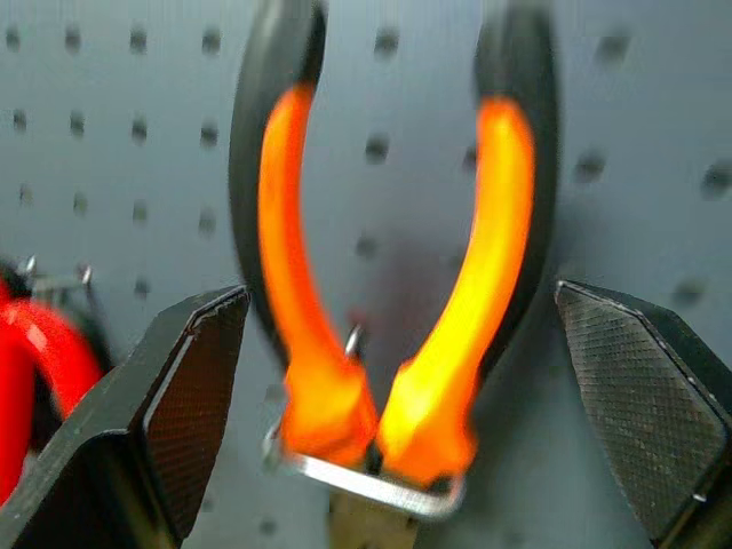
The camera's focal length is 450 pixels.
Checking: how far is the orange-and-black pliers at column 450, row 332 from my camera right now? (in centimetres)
Maybe 8.5 cm.
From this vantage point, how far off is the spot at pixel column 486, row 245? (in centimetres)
The spot at pixel column 486, row 245 sits about 8.3 cm away.
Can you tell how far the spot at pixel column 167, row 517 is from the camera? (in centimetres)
Roughly 6.5 cm from the viewpoint.
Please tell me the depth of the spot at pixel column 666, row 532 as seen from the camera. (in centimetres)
Roughly 6.6 cm.
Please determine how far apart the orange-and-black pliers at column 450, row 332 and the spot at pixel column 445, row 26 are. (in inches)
Just about 3.1 in.
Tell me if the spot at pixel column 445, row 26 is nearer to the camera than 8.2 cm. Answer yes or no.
no
